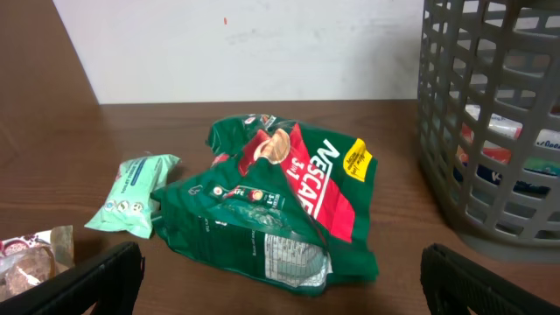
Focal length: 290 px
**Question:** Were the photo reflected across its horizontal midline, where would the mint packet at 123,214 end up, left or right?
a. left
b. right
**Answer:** a

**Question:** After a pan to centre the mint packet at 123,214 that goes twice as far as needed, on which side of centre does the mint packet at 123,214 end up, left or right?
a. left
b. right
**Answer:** b

